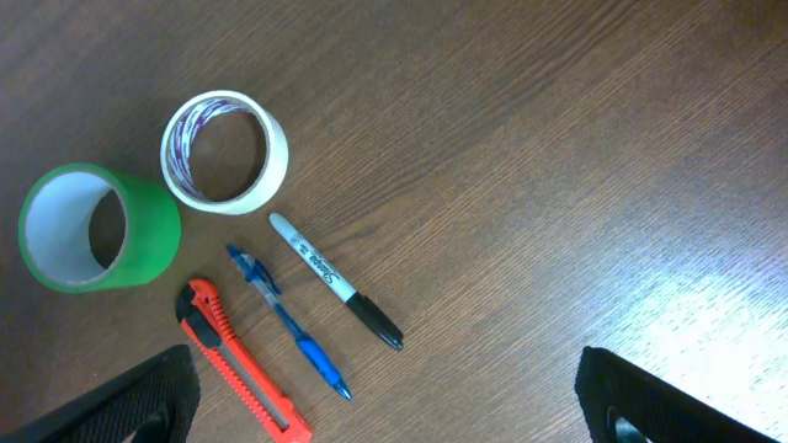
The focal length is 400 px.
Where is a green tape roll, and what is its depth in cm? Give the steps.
Location: (69, 190)
Endpoints: (99, 167), (99, 288)
Apparent span = 288 − 167 = 121 px
Physical span ≈ 8.2 cm
Distance from the camera = focal length × physical span ÷ apparent span = 400 × 8.2 ÷ 121 = 27.1 cm
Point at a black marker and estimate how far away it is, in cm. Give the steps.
Location: (360, 303)
Endpoints: (270, 214), (402, 346)
Apparent span = √((402 − 270)² + (346 − 214)²) = 187 px
Physical span ≈ 13.7 cm
Distance from the camera = focal length × physical span ÷ apparent span = 400 × 13.7 ÷ 187 = 29.3 cm
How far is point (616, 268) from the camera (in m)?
0.275
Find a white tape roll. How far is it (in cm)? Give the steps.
Location: (212, 103)
Endpoints: (161, 145), (287, 159)
Apparent span = √((287 − 161)² + (159 − 145)²) = 127 px
Physical span ≈ 9.4 cm
Distance from the camera = focal length × physical span ÷ apparent span = 400 × 9.4 ÷ 127 = 29.6 cm
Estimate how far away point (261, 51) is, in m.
0.319
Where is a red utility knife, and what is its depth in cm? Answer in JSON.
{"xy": [201, 315], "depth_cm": 29.8}
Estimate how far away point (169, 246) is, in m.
0.306
